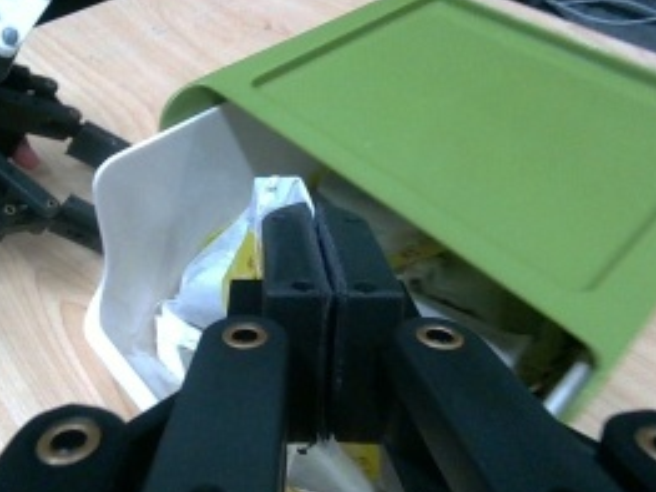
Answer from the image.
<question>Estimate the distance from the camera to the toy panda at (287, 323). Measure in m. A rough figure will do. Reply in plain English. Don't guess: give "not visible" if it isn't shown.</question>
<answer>not visible</answer>
<question>What is the distance between the camera and the point at (654, 138), in m? A rough figure will do. Reply in plain English.</question>
<answer>Approximately 0.18 metres.</answer>
<question>Please report the distance between the lens and the point at (537, 278). Measure in m. A rough figure will do. Reply in plain English.</question>
<answer>It's about 0.13 metres away.</answer>
<question>Point to any box wall. Don't guess: give "not visible" if it isn't shown.</question>
<answer>(158, 216)</answer>
